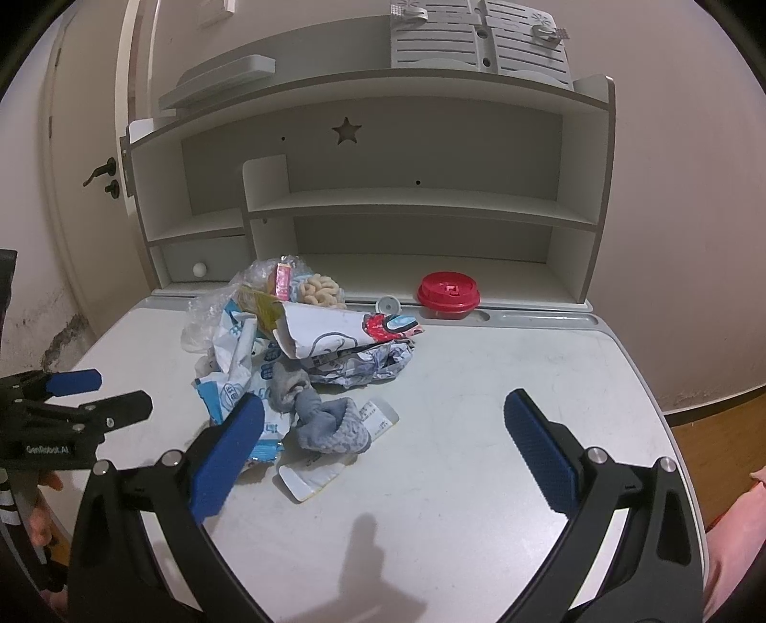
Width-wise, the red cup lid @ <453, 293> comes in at 8 centimetres.
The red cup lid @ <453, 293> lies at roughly 37 centimetres from the camera.
